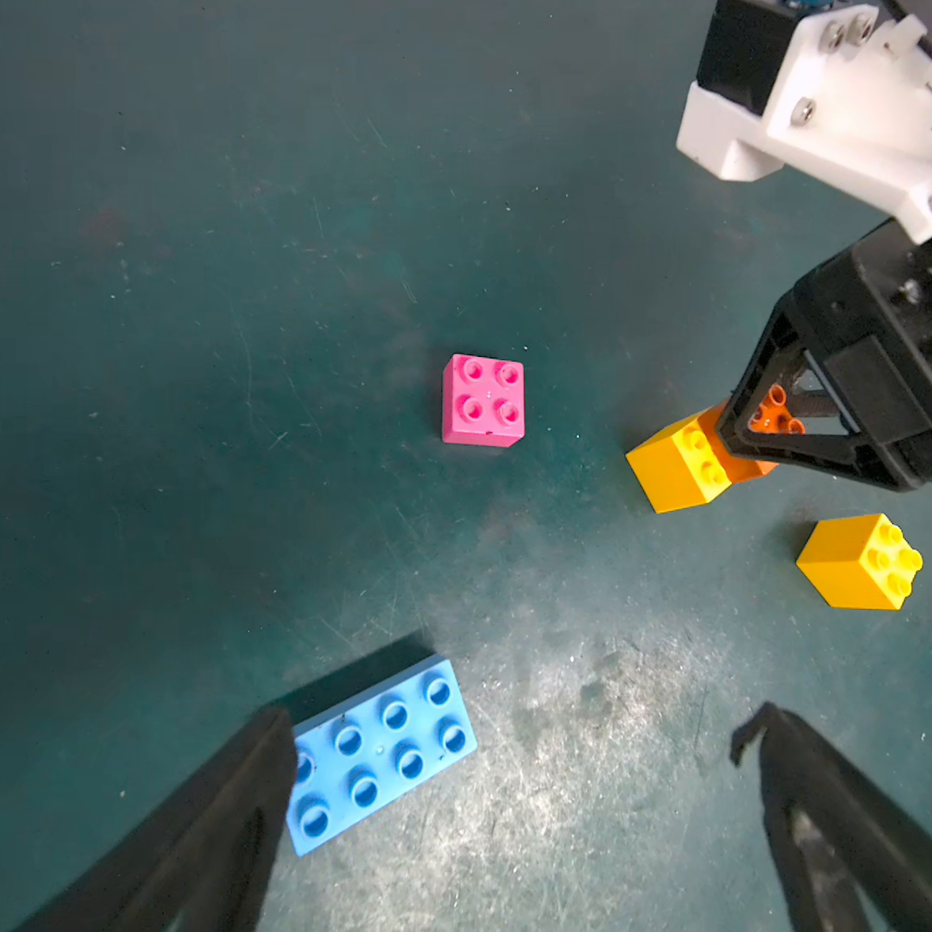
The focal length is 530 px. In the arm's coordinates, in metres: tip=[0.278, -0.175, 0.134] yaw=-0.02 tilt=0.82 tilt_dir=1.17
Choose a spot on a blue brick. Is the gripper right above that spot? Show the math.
Blue brick: pixel (399, 732)
Spot straight below the gripper: (419, 680)
Offset right in the picture ≈ -0.007 m
Offset up in the picture ≈ -0.014 m
Picture right, in the arm's axes = (cos(yaw), sin(yaw)) = (cos(-0.02), sin(-0.02)) = (1.000, -0.020)
Picture up, in the arm's axes = (-sin(yaw), cos(yaw)) = (0.020, 1.000)
Move = offset right × picture right + offset up × picture up = -0.007 × (1.000, -0.020) + (-0.014) × (0.020, 1.000) = (-0.007, -0.014) m
New position = tip + move = (0.278, -0.175) + (-0.007, -0.014) = (0.271, -0.189) m
Distance to move = √((-0.007)² + (-0.014)²) = 0.016 m
Lined up (within 0.02 m)? 0.016 < 0.02, so yes
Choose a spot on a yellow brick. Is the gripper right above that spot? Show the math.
Yellow brick: pixel (858, 561)
Spot straight below the gripper: (419, 680)
Offset right in the picture ≈ 0.201 m
Offset up in the picture ≈ 0.042 m
Picture right, in the arm's axes = (cos(yaw), sin(yaw)) = (cos(-0.02), sin(-0.02)) = (1.000, -0.020)
Picture up, in the arm's axes = (-sin(yaw), cos(yaw)) = (0.020, 1.000)
Move = offset right × picture right + offset up × picture up = 0.201 × (1.000, -0.020) + 0.042 × (0.020, 1.000) = (0.202, 0.038) m
New position = tip + move = (0.278, -0.175) + (0.202, 0.038) = (0.480, -0.137) m
Distance to move = √(0.202² + 0.038²) = 0.206 m
Lined up (within 0.02 m)? 0.206 ≥ 0.02, so no
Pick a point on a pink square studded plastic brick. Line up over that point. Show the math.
Pink square studded plastic brick: pixel (483, 383)
Spot straight below the gripper: (419, 680)
Offset right in the picture ≈ 0.020 m
Offset up in the picture ≈ 0.106 m
Picture right, in the arm's axes = (cos(yaw), sin(yaw)) = (cos(-0.02), sin(-0.02)) = (1.000, -0.020)
Picture up, in the arm's axes = (-sin(yaw), cos(yaw)) = (0.020, 1.000)
Move = offset right × picture right + offset up × picture up = 0.020 × (1.000, -0.020) + 0.106 × (0.020, 1.000) = (0.022, 0.106) m
New position = tip + move = (0.278, -0.175) + (0.022, 0.106) = (0.300, -0.069) m
Distance to move = √(0.022² + 0.106²) = 0.108 m
Lined up already (within 0.02 m)? 0.108 ≥ 0.02, so no
